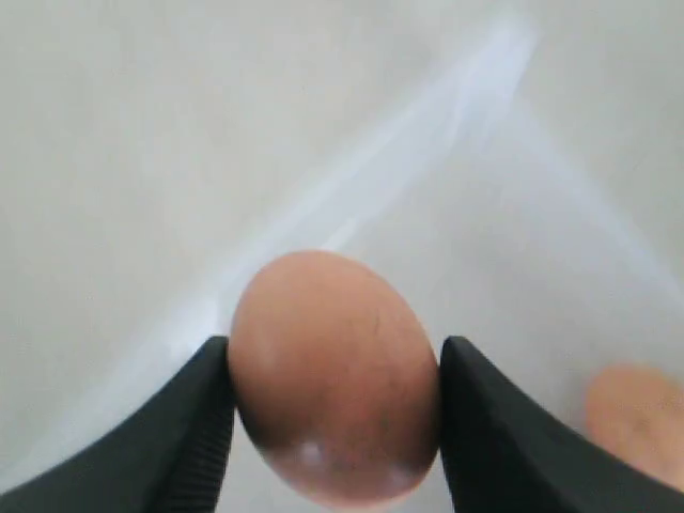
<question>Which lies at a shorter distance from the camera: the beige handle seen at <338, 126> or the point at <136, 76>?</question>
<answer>I can't tell, because I don't see any beige handle.</answer>
<question>How far back is the point at <30, 356> relative to the orange-brown egg seen at <333, 374>, as seen by the camera? Measure in inches.</question>
<answer>It's 7.9 in deeper.</answer>
